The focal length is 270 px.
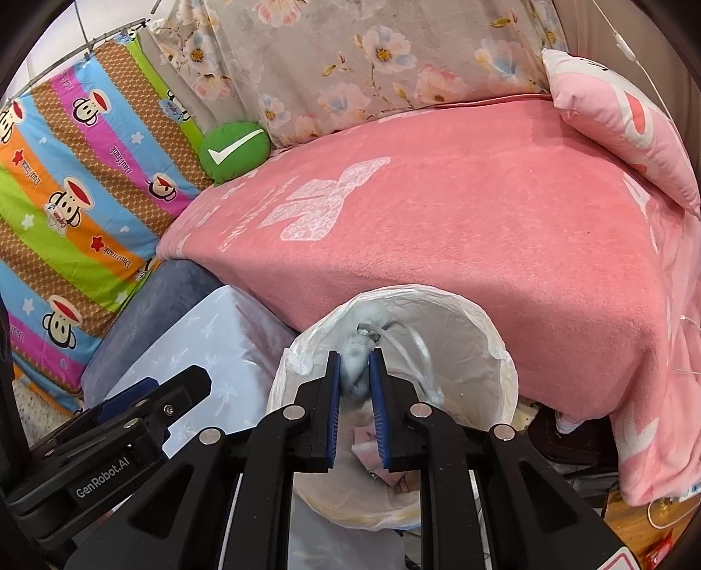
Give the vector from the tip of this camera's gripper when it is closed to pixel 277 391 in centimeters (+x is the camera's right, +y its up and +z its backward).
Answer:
(-8.4, -7.0, -15.0)

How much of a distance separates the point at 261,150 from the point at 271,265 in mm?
930

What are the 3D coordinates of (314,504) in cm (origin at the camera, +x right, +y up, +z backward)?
(-3.2, -17.7, -17.9)

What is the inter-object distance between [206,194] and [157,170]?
0.278 metres

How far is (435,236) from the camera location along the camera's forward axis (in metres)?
0.307

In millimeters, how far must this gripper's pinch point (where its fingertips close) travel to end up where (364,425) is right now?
328

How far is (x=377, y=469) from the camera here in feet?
1.065

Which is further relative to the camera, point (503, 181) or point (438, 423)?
point (503, 181)

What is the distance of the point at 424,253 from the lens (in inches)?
11.64

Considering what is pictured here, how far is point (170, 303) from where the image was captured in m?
0.727

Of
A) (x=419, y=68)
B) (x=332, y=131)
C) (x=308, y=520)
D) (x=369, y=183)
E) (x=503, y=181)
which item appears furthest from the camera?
(x=332, y=131)

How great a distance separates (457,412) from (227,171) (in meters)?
1.282

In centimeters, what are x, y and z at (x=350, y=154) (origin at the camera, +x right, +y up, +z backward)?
(-0.6, 35.7, -62.6)

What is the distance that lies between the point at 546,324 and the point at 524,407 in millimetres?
233

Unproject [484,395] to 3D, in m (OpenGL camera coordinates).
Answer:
(0.157, -0.119, -0.281)

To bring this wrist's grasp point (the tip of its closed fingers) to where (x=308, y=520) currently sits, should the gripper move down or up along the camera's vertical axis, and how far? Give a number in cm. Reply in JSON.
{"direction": "down", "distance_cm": 16.9}

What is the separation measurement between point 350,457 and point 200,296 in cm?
72.5

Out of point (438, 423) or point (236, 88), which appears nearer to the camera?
point (438, 423)

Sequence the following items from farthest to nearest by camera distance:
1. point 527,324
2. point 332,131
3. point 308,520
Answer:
point 332,131 → point 527,324 → point 308,520

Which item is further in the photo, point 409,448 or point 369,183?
point 369,183

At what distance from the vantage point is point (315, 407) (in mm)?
85

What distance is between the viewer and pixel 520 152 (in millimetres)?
347

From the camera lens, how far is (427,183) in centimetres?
39.3

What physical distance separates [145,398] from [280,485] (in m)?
0.084

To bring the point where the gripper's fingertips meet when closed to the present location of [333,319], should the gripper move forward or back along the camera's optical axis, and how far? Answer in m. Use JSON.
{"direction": "forward", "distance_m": 0.190}

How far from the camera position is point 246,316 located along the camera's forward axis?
1.507ft

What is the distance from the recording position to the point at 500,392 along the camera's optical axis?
0.191 m
